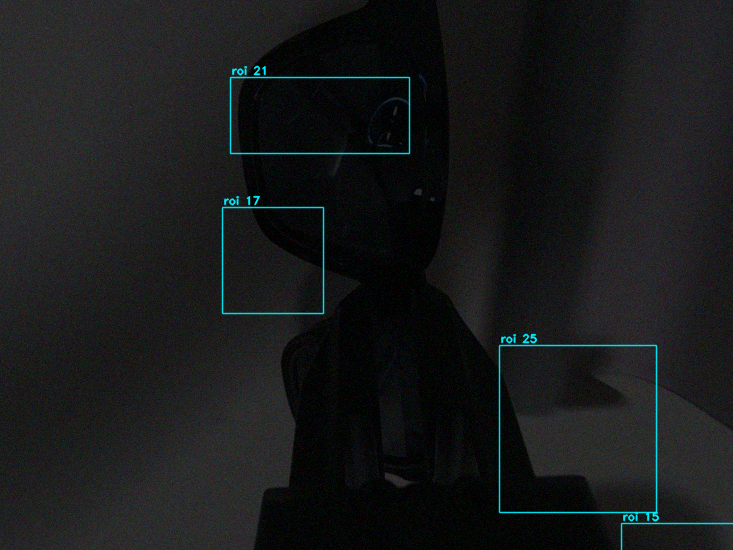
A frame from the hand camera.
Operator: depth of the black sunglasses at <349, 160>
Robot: Approximately 11.5 centimetres.
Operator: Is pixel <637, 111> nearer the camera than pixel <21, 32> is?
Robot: Nope.
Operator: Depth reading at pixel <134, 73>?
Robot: Approximately 14.0 centimetres.
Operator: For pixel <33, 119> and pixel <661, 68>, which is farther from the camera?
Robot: Pixel <661, 68>.
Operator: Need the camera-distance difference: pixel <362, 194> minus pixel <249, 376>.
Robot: Approximately -5.2 centimetres.
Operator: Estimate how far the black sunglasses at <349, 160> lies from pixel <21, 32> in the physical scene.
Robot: Approximately 10.8 centimetres.
